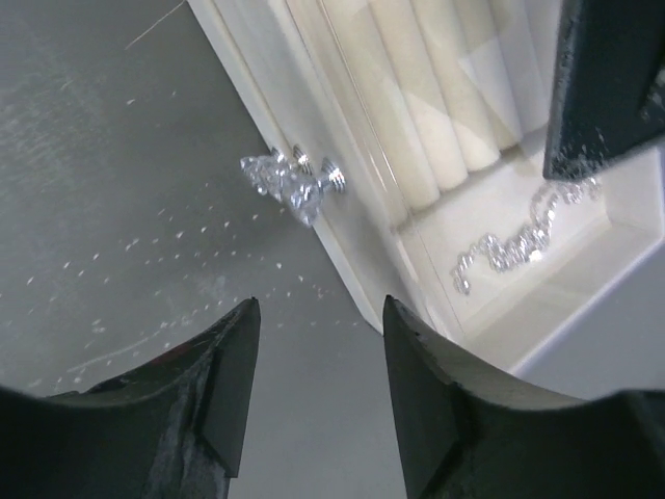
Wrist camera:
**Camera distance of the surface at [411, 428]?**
It's 105 millimeters away.

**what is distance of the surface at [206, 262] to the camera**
212 millimeters or so.

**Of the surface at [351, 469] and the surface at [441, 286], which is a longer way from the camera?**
The more distant is the surface at [351, 469].

